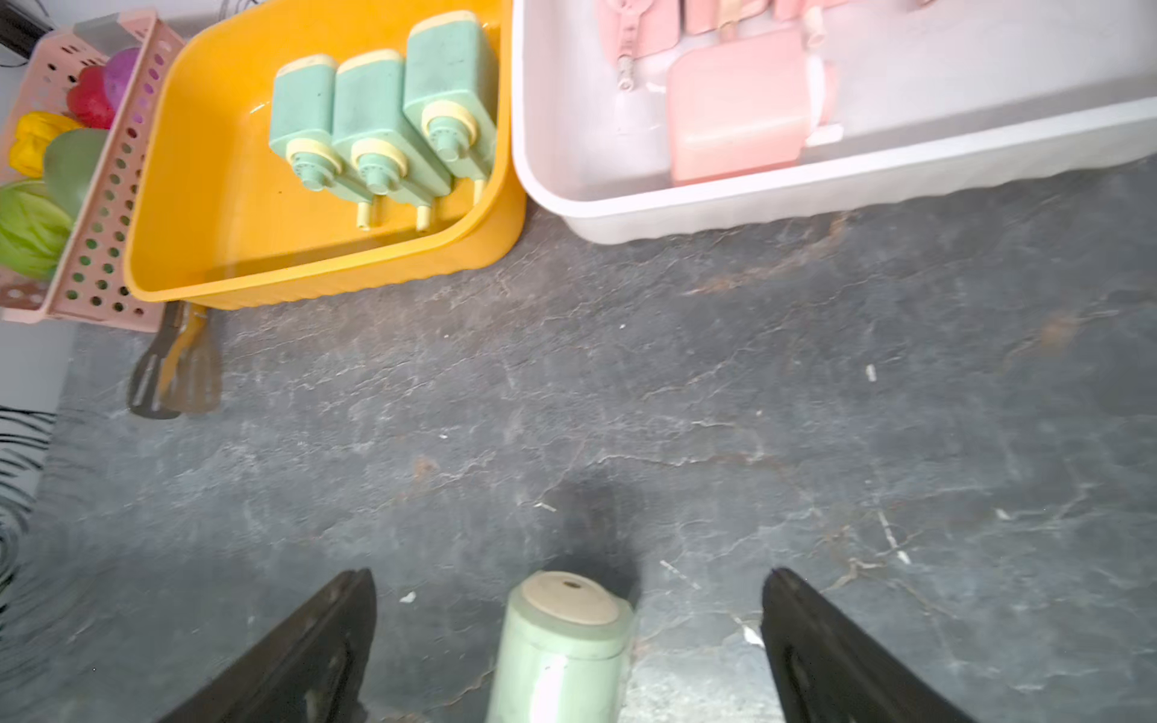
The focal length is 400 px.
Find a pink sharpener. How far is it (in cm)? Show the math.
Location: (749, 91)
Edge pixels: (667, 119), (835, 89)
Apparent size = √((835 − 667)² + (119 − 89)²) = 171 px
Actual size ≈ 8.0 cm
Depth = focal length × actual size ÷ apparent size = 400 × 8.0 ÷ 171 = 18.7 cm
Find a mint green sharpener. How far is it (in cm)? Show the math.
Location: (379, 144)
Edge pixels: (345, 161), (417, 132)
Apparent size = √((417 − 345)² + (161 − 132)²) = 78 px
Actual size ≈ 5.3 cm
Depth = focal length × actual size ÷ apparent size = 400 × 5.3 ÷ 78 = 27.2 cm
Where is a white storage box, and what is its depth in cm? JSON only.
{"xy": [990, 91], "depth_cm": 23.4}
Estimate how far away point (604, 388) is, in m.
0.270
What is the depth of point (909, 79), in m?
0.248
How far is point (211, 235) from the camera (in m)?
0.392
